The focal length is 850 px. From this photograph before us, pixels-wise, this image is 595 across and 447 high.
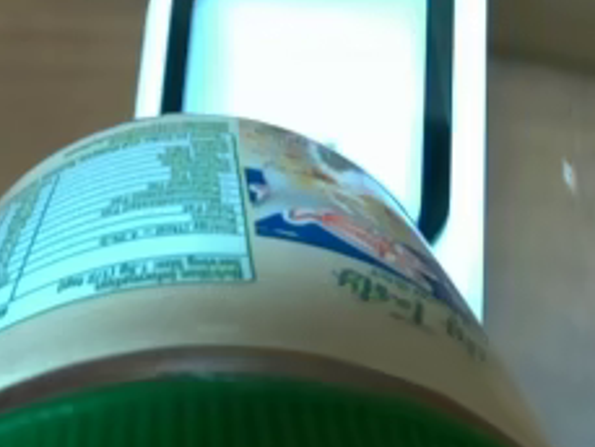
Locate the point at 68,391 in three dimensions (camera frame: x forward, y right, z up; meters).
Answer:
(0.061, -0.017, -0.012)

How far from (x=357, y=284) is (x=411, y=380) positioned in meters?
0.012

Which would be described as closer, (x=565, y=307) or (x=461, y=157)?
(x=461, y=157)

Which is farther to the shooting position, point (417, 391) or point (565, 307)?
point (565, 307)

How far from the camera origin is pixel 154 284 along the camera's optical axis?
7.2cm

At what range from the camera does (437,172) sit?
19.3 centimetres

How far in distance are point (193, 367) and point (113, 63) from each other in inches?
10.97

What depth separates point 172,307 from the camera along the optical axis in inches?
2.73

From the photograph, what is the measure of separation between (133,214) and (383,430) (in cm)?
3.6

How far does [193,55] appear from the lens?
0.711 ft

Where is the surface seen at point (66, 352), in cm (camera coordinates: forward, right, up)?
(6.6, -1.8, -1.0)

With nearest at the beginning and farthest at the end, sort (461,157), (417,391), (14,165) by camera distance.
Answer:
(417,391) < (461,157) < (14,165)

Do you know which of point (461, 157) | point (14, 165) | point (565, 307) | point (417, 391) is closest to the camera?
point (417, 391)

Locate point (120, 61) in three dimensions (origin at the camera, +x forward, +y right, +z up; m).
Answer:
(0.323, -0.070, 0.064)

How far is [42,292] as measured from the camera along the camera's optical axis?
0.246 feet

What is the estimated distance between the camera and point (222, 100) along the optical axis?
0.212 meters

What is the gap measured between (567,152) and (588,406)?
81mm

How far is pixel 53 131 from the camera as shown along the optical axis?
0.313m

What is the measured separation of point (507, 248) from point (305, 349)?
20.9 centimetres

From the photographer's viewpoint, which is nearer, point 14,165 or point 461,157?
point 461,157

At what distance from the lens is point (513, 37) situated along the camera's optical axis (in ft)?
0.966

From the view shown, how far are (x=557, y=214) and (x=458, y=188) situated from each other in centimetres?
8.9

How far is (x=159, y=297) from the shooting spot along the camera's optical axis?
71 mm
